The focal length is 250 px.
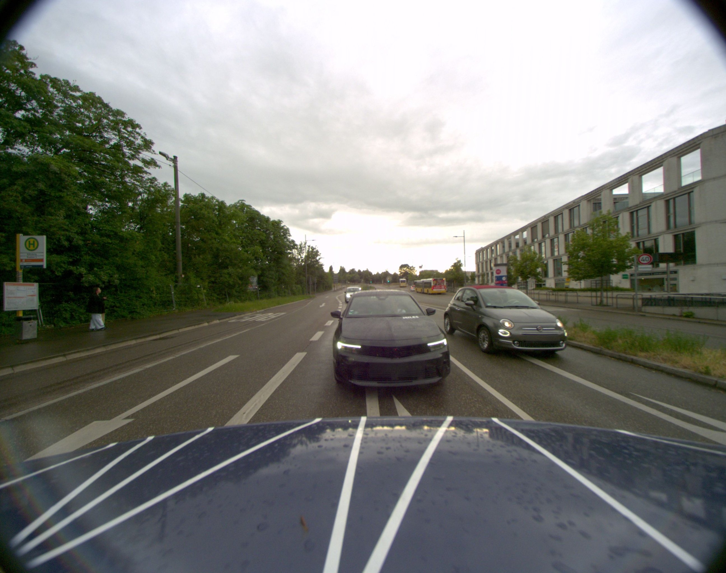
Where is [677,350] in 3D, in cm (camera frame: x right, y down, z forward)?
(627, 122, 510)

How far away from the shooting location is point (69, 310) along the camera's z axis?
11252 mm

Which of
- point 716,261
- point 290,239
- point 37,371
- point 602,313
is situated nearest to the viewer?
point 37,371

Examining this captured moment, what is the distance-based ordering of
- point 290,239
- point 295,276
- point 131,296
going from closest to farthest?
point 131,296, point 290,239, point 295,276

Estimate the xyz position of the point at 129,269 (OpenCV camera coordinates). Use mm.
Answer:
(-12831, -1066, 13948)

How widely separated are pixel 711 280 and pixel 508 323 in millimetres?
34401

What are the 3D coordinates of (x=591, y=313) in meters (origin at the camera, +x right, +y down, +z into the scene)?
(13.61, 1.47, 15.26)

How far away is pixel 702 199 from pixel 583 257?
18085mm

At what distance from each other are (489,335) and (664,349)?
4.10 meters

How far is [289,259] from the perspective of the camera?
4908 cm

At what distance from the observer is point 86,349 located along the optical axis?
7467 millimetres

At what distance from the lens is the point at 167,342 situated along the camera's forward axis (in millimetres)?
9592

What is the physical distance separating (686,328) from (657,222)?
28138 mm

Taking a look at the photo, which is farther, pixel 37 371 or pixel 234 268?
pixel 234 268

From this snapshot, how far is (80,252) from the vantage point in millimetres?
11143

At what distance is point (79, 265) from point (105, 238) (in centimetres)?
157

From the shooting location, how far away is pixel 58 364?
6.45 m

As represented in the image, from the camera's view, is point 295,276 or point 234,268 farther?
point 295,276

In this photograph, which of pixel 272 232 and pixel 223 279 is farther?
pixel 272 232

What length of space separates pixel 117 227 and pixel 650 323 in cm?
2535

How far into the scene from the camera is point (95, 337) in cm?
968

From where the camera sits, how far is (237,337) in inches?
372

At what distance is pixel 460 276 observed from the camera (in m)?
47.1
